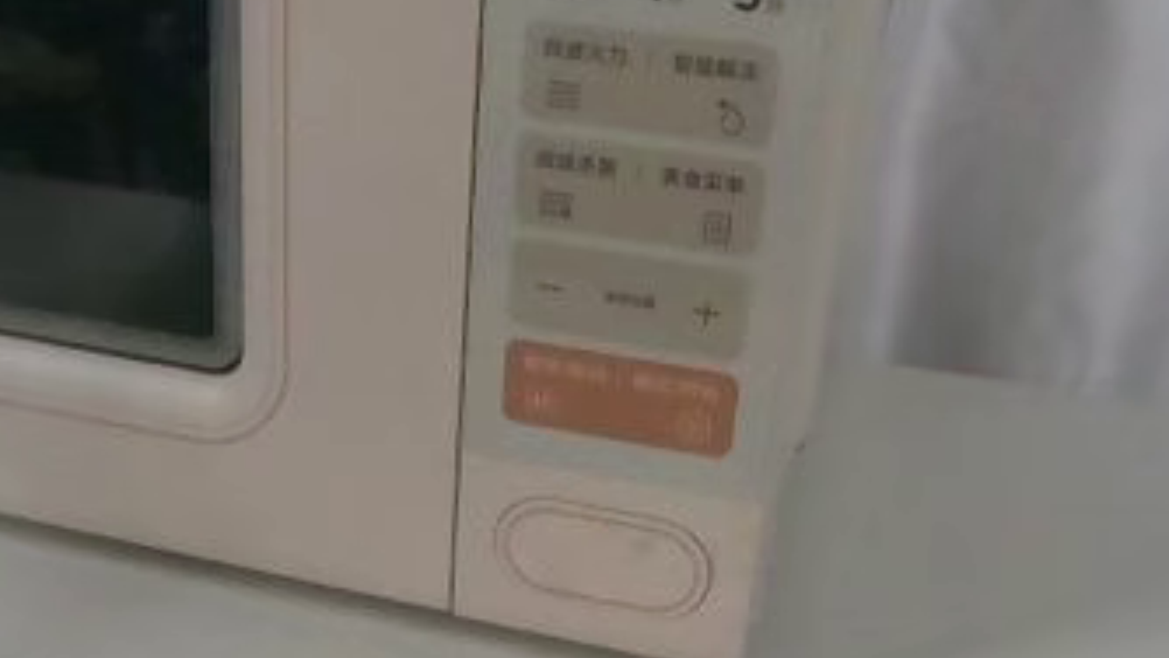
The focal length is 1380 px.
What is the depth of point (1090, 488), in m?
0.511
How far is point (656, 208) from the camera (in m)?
0.322
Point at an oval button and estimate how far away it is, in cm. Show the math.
Pixel: (614, 551)
Edge pixels: (494, 539), (712, 576)
Apparent span = √((712 - 494)² + (576 - 539)²) = 221 px
Actual span ≈ 5.8 cm
Distance from the camera = focal length · actual span / apparent span = 1380 · 5.8 / 221 = 36.2 cm
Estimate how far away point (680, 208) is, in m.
0.321
